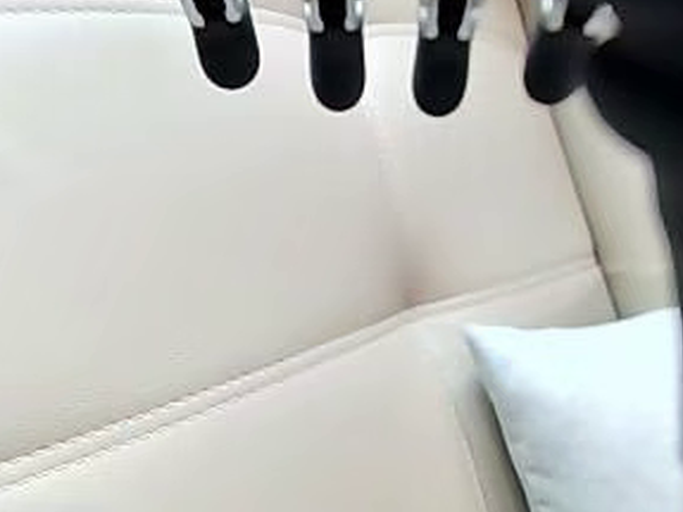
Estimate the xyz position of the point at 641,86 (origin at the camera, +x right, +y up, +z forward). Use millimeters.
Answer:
(23, 13, 54)

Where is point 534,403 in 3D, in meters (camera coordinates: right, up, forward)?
(0.125, -0.096, 0.475)

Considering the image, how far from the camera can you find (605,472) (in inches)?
18.12

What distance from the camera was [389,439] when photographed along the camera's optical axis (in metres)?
0.406

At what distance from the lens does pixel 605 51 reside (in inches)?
2.31

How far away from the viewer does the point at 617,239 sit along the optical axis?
637 millimetres

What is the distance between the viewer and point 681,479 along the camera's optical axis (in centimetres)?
44.9

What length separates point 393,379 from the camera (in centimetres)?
41.6

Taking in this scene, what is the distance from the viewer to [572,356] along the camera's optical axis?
1.646 ft

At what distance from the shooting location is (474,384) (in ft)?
1.494

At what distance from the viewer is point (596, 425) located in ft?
1.542
